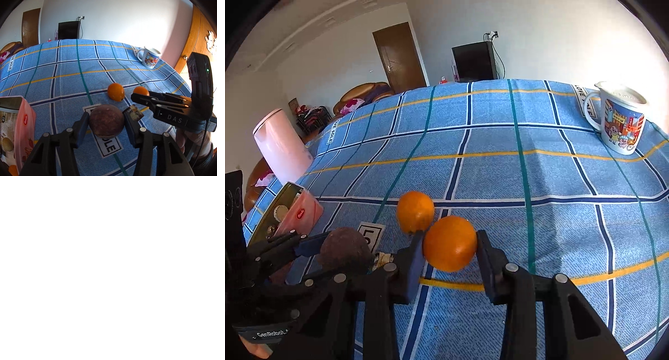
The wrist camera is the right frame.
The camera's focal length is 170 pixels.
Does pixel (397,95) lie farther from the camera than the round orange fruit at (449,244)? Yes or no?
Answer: Yes
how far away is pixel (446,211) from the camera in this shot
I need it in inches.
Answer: 6.5 inches.
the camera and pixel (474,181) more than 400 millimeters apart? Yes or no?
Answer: No
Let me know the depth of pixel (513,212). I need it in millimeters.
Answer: I'd say 144 millimeters.
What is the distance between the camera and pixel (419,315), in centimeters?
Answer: 10.1 centimeters from the camera.
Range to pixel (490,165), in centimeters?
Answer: Close to 19.4 centimeters.
